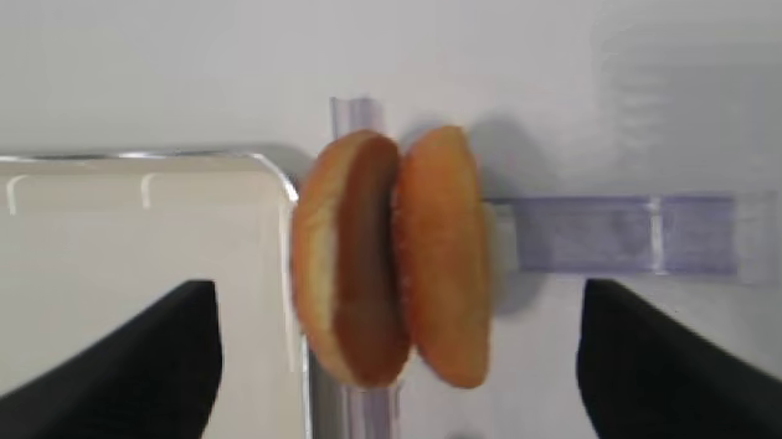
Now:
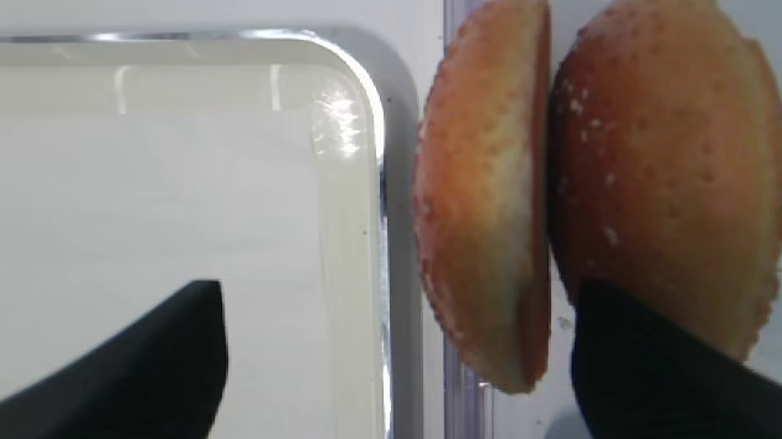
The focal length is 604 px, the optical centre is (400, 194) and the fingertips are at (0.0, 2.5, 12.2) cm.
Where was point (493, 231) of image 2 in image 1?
[314, 273]
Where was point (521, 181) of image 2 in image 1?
[329, 245]
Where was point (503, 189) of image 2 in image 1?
[319, 249]
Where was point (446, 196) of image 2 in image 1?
[299, 256]
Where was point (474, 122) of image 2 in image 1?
[307, 212]
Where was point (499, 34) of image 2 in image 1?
[330, 160]
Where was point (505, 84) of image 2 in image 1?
[325, 190]
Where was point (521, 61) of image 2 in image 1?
[337, 176]
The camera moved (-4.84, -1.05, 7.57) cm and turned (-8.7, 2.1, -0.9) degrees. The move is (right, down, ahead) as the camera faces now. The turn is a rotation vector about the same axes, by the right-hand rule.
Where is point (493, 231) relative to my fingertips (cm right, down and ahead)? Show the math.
In image 1: (314, 273)
Lens distortion: small
Without the rotation = (314, 273) rotated by (8.7, -2.1, 0.9) degrees = (292, 179)
Disparity in x = 292 - 493 = -201 px
Pixels from centre = 292 - 400 = -108 px
Depth = (focal length * move right - pixels from centre * move ahead) / disparity = (604 * (-4.84) - (-108) * 7.57) / (-201) = (-2923.36 - (-817.56)) / (-201) = -2105.8 / (-201) = 10.5 cm
Right of the camera = (x - centre x) * depth / focal length = (493 - 400) * 10.5 / 604 = 1.6 cm
Down from the camera = (y - centre y) * depth / focal length = (231 - 194) * 10.5 / 604 = 0.6 cm
Offset = (right, down, depth) - fingertips = (1.6, 0.6, 10.5) - (0.0, 2.5, 12.2) = (1.6, -1.9, -1.7) cm
Between the fingers? no
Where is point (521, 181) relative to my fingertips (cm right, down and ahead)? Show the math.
In image 1: (329, 245)
Lens distortion: small
Without the rotation = (329, 245) rotated by (8.7, -2.1, 0.9) degrees = (306, 152)
Disparity in x = 306 - 521 = -215 px
Pixels from centre = 306 - 400 = -94 px
Depth = (focal length * move right - pixels from centre * move ahead) / disparity = (604 * (-4.84) - (-94) * 7.57) / (-215) = (-2923.36 - (-711.58)) / (-215) = -2211.78 / (-215) = 10.3 cm
Right of the camera = (x - centre x) * depth / focal length = (521 - 400) * 10.3 / 604 = 2.1 cm
Down from the camera = (y - centre y) * depth / focal length = (181 - 194) * 10.3 / 604 = -0.2 cm
Offset = (right, down, depth) - fingertips = (2.1, -0.2, 10.3) - (0.0, 2.5, 12.2) = (2.1, -2.7, -1.9) cm
Between the fingers? no
